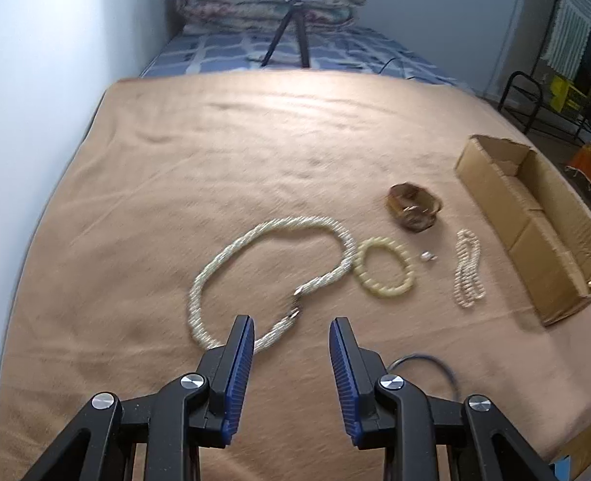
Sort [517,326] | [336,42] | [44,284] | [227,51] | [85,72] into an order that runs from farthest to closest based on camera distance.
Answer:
[336,42] > [227,51] > [85,72] > [517,326] > [44,284]

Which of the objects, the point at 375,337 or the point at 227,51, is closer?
the point at 375,337

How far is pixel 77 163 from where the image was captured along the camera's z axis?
31.7 cm

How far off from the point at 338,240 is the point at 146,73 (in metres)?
0.683

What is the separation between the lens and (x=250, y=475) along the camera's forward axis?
145mm

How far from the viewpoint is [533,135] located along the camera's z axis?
5.001 ft

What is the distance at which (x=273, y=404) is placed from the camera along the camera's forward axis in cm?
18.0

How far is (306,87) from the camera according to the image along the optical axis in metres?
0.516

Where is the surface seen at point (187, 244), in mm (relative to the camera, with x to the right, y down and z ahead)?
(-97, 4, 255)

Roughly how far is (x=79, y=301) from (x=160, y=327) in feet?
0.274

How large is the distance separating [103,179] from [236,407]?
33.5 cm

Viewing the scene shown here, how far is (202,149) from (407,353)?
0.320 m

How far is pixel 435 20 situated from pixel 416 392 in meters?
2.142

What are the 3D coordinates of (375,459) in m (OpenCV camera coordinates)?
(0.055, 0.148, 0.158)

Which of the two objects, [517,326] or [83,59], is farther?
[83,59]

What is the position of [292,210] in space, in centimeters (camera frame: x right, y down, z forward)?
(-0.3, -3.0, 29.7)

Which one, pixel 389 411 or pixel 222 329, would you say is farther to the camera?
pixel 222 329

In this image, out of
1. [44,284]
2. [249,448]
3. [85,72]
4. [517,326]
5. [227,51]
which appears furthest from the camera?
[227,51]

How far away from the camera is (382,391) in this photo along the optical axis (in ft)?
0.241

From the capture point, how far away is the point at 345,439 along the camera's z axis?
16.7 cm

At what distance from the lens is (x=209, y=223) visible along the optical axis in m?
0.274

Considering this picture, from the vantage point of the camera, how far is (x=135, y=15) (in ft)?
1.700

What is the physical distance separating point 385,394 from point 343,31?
1440mm
